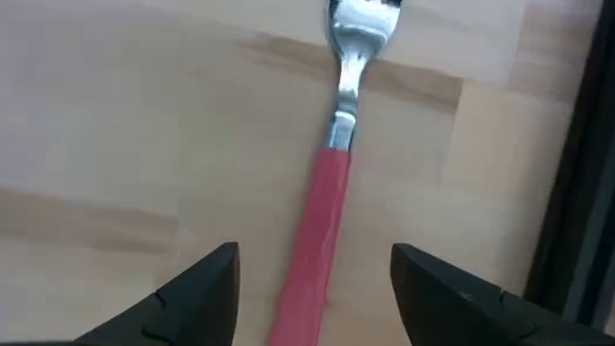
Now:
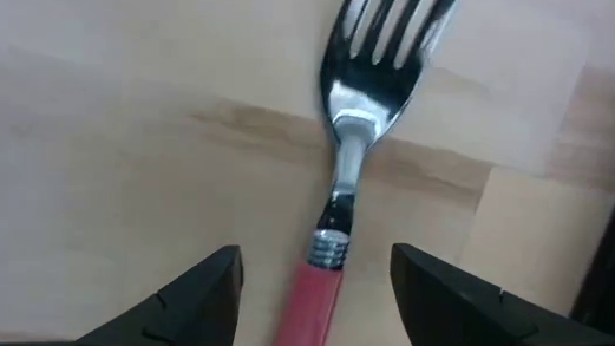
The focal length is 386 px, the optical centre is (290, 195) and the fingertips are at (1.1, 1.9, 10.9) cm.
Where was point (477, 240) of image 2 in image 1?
[457, 144]
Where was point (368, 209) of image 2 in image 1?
[368, 112]
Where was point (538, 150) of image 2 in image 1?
[501, 68]
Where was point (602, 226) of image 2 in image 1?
[564, 132]
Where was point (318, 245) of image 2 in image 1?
[331, 131]
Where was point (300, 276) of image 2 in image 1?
[319, 159]
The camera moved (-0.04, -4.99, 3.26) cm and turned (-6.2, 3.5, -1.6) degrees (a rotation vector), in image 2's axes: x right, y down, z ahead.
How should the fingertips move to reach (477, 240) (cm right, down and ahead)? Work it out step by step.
Match in image 1: (457, 144)
Lens distortion: small
Without the rotation = (457, 144) rotated by (6.2, -3.5, 1.6) degrees = (435, 107)
Shift in y = 107 - 240 = -133 px
Pixels from centre = 107 - 195 = -88 px
Depth = (focal length * move down - pixels from centre * move ahead) / shift = (386 * (-4.99) - (-88) * 3.26) / (-133) = (-1926.14 - (-286.88)) / (-133) = -1639.26 / (-133) = 12.3 cm
Right of the camera = (x - centre x) * depth / focal length = (477 - 290) * 12.3 / 386 = 6.0 cm
Down from the camera = (y - centre y) * depth / focal length = (240 - 195) * 12.3 / 386 = 1.4 cm
From the fingertips = (right, down, depth) - fingertips = (6.0, 1.4, 12.3) - (1.1, 1.9, 10.9) = (4.9, -0.5, 1.4) cm
If I closed now, would that point be between the fingertips? maybe
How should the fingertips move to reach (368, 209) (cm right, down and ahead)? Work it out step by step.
Match in image 1: (368, 112)
Lens distortion: small
Without the rotation = (368, 112) rotated by (6.2, -3.5, 1.6) degrees = (349, 70)
Shift in y = 70 - 209 = -139 px
Pixels from centre = 70 - 195 = -125 px
Depth = (focal length * move down - pixels from centre * move ahead) / shift = (386 * (-4.99) - (-125) * 3.26) / (-139) = (-1926.14 - (-407.5)) / (-139) = -1518.64 / (-139) = 10.9 cm
Right of the camera = (x - centre x) * depth / focal length = (368 - 290) * 10.9 / 386 = 2.2 cm
Down from the camera = (y - centre y) * depth / focal length = (209 - 195) * 10.9 / 386 = 0.4 cm
From the fingertips = (right, down, depth) - fingertips = (2.2, 0.4, 10.9) - (1.1, 1.9, 10.9) = (1.1, -1.5, 0.0) cm
If I closed now, would that point be between the fingertips? maybe
